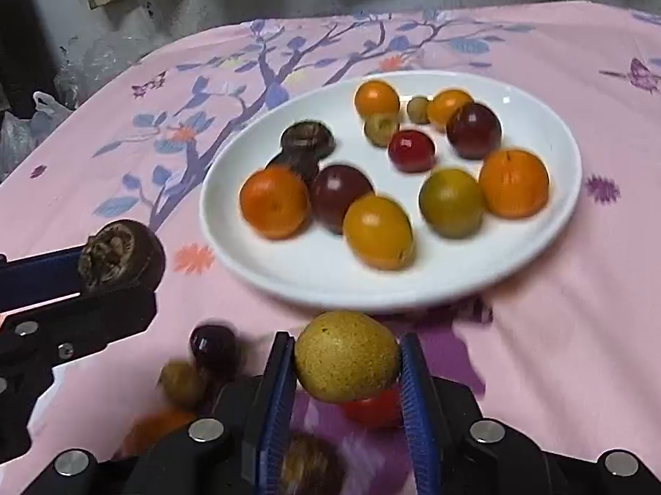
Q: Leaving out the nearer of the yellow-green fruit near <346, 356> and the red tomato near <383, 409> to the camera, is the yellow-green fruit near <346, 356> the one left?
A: no
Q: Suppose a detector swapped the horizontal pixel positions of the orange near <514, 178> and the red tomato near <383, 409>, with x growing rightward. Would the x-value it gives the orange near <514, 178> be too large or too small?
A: too small
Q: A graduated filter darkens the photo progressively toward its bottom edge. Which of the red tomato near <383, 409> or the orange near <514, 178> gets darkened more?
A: the red tomato
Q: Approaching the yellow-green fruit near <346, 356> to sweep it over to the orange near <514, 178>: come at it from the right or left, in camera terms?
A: left
